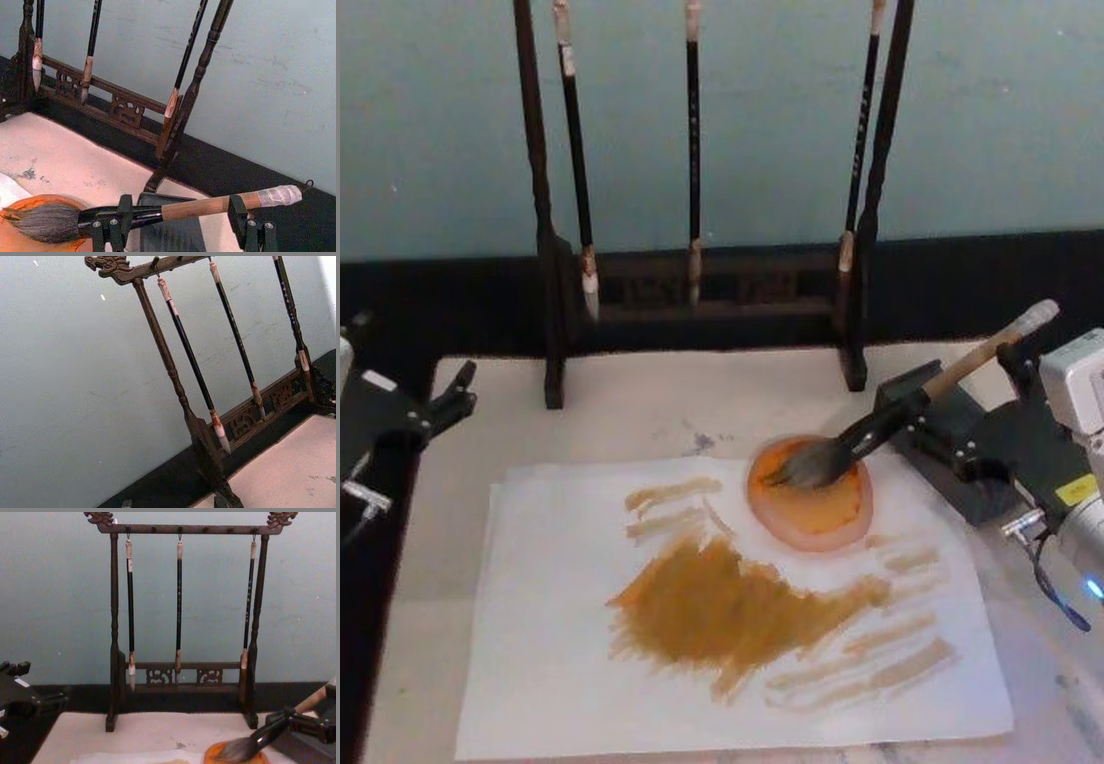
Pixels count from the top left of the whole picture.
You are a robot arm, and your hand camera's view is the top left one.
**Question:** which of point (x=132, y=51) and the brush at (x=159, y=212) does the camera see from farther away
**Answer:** Point (x=132, y=51).

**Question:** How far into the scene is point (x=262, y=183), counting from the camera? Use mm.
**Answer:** Approximately 407 mm.

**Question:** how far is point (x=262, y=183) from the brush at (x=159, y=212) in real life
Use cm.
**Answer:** Approximately 26.9 cm.

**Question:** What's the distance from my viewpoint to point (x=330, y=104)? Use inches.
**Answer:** Approximately 15.3 in.

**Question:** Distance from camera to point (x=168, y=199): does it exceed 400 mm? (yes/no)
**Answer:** No.

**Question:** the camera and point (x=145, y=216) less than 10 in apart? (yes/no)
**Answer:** Yes.

